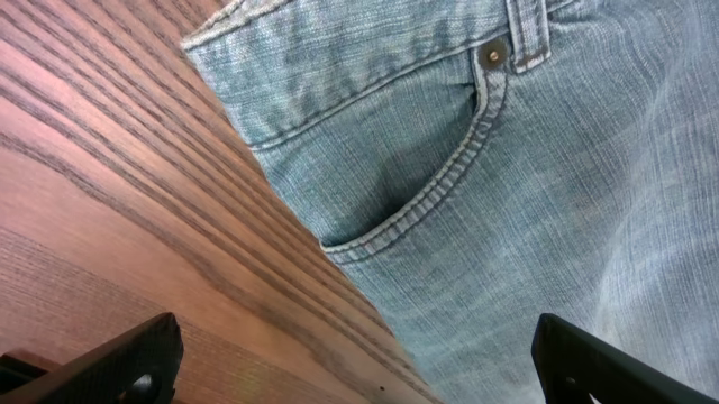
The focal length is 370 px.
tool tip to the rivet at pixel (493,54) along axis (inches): 3
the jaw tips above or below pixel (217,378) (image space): above
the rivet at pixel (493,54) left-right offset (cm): right by 5
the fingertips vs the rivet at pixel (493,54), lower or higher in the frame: lower
